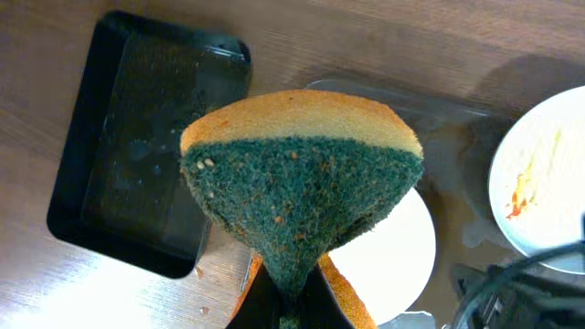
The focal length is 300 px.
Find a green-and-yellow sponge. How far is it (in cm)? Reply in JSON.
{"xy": [301, 174], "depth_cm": 6.6}
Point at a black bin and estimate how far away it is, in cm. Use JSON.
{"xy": [137, 146], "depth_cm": 36.8}
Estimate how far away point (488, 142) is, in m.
0.326
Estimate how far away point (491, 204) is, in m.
0.301
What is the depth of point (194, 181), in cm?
7.1
